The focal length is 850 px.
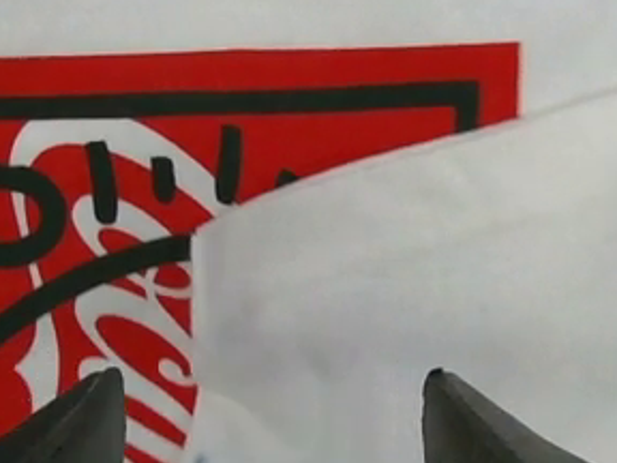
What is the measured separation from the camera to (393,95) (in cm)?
23.0

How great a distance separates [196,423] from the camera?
9.08 inches

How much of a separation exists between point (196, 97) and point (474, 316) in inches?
3.79

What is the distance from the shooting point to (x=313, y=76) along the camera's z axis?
229mm

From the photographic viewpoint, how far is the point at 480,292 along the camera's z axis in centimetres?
23.4

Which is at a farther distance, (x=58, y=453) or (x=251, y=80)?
(x=251, y=80)

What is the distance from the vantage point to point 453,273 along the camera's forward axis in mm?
233

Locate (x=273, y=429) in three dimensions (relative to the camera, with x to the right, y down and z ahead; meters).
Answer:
(-0.010, 0.055, 0.232)

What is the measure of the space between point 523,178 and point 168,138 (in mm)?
97

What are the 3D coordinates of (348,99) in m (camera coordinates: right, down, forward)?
(0.010, -0.035, 0.229)

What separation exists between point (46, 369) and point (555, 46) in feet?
0.540

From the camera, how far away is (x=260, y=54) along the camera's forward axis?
22.8 centimetres

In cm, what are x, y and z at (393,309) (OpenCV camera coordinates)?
(2.3, 2.2, 23.3)

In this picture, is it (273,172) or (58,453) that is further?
(273,172)

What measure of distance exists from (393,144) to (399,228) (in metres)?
0.023

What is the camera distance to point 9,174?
227mm

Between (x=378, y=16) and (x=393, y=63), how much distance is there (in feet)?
0.044

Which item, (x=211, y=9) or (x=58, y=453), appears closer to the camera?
(x=58, y=453)

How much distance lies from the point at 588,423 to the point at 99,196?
0.149m

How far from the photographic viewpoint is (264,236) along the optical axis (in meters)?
0.230

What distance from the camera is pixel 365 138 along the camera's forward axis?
0.230m
